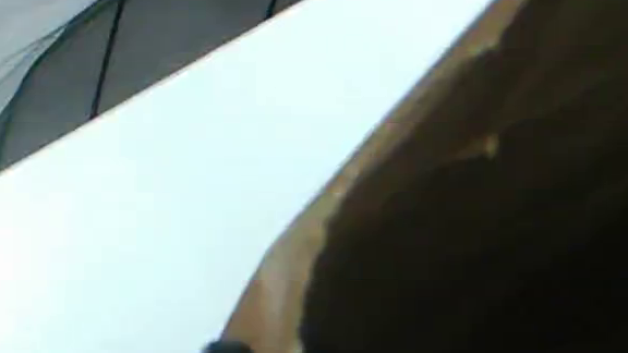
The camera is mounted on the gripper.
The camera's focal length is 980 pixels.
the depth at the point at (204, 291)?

356 mm

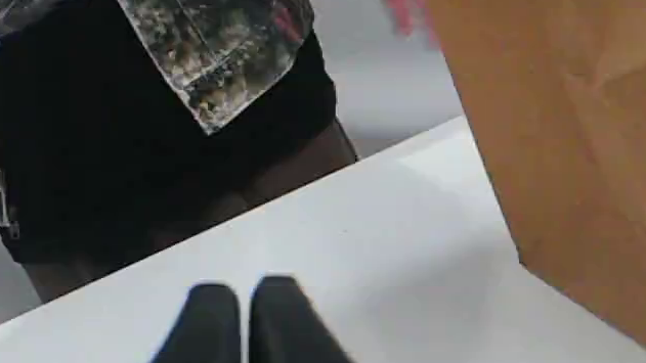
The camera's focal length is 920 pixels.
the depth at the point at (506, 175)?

480 mm

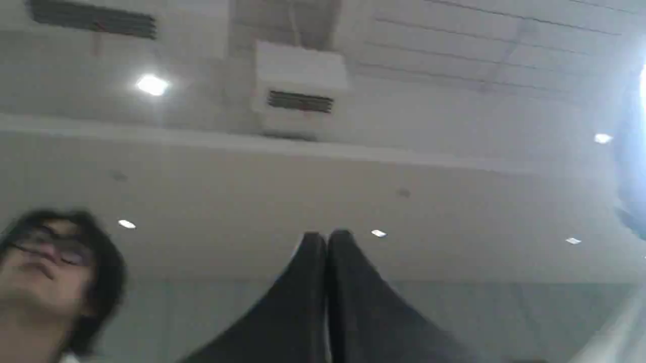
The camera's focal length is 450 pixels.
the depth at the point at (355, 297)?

83 mm

